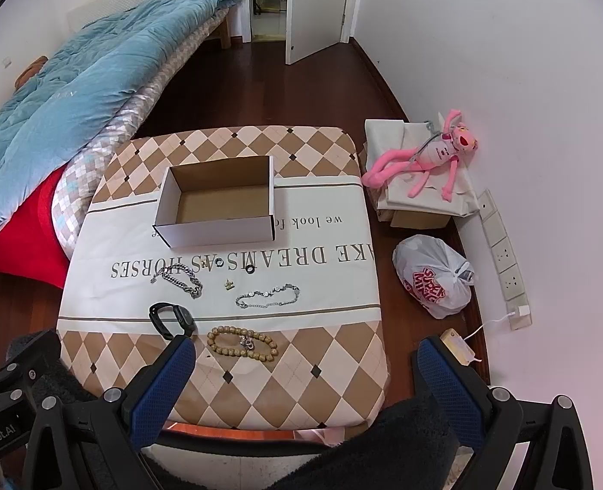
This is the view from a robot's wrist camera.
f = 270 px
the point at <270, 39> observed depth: 1862 millimetres
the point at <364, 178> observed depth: 812 millimetres
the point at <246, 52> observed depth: 1705 millimetres
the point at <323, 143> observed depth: 533 millimetres
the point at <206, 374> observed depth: 320 millimetres
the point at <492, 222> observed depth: 680 millimetres
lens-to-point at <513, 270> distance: 589 millimetres
